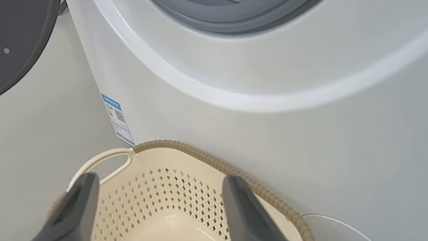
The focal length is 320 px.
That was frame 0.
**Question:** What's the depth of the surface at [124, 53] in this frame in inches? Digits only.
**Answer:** 16.8

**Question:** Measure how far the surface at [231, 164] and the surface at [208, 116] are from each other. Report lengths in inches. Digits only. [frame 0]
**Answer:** 2.6

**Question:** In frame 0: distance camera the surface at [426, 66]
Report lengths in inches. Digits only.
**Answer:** 8.1

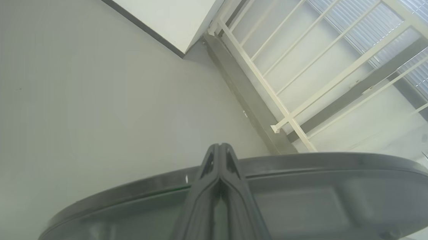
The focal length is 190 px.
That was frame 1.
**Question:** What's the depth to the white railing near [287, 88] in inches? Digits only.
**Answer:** 43.9

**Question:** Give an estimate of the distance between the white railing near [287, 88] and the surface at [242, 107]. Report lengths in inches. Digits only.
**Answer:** 12.8

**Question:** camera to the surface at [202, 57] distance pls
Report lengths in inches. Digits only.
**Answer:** 57.4

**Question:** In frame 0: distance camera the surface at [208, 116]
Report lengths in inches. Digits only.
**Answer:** 14.8

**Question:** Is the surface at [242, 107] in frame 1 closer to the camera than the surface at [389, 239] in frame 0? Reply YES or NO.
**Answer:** NO.

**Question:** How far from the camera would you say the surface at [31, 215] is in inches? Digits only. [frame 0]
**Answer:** 19.8

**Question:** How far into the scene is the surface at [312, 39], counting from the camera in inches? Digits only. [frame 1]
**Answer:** 38.2

